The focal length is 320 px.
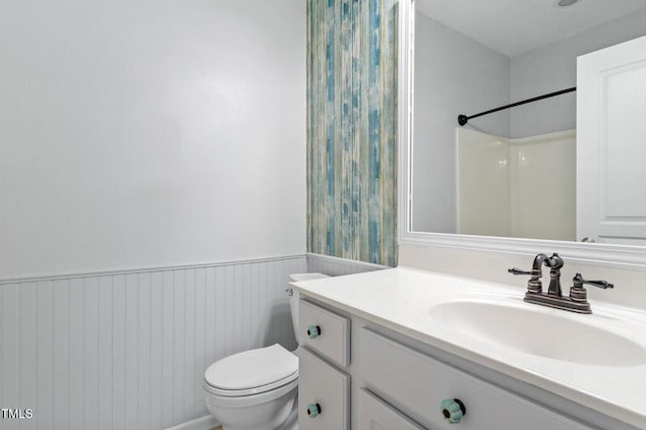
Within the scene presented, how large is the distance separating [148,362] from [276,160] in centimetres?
124

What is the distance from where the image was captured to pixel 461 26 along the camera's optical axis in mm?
1238

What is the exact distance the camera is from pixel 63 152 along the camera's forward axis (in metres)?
1.34

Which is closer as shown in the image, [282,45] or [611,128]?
[611,128]

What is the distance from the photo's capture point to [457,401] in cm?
62

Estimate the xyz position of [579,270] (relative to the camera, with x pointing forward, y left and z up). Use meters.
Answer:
(0.89, -0.72, -0.16)

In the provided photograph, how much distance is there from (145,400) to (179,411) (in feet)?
0.58

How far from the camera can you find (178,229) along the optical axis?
1.60 m

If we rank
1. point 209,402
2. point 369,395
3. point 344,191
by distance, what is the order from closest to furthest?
point 369,395 → point 209,402 → point 344,191

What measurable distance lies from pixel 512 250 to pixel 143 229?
1.55 metres

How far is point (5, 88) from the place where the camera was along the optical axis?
125 cm

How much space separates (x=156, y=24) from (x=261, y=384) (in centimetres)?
173

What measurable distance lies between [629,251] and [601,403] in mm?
578

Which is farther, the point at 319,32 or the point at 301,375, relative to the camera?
the point at 319,32

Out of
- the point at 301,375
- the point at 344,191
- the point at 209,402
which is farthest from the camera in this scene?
the point at 344,191

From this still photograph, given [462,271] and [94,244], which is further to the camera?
[94,244]

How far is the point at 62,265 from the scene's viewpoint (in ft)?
4.42

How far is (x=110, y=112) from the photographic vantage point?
1.43 metres

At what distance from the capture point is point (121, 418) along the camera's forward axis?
4.72 feet

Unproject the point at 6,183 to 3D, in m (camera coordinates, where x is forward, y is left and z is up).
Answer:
(1.25, 1.24, 0.12)

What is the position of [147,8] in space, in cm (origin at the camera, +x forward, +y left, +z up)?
(152, 84, 98)

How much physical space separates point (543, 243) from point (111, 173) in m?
1.72

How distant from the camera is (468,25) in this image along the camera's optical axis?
1.21 metres
